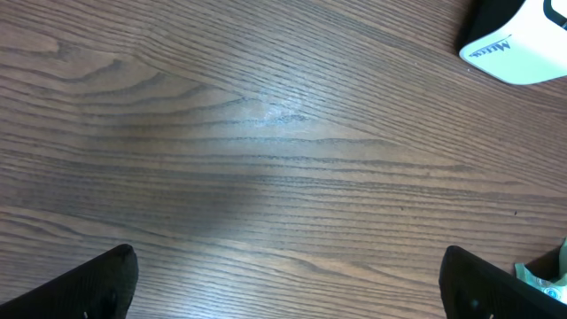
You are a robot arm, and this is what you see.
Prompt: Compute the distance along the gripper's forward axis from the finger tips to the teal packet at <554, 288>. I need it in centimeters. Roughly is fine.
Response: 15 centimeters

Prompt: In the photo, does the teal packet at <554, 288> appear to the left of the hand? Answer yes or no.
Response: No

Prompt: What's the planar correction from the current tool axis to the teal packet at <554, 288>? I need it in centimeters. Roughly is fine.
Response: 30 centimeters right, 19 centimeters down

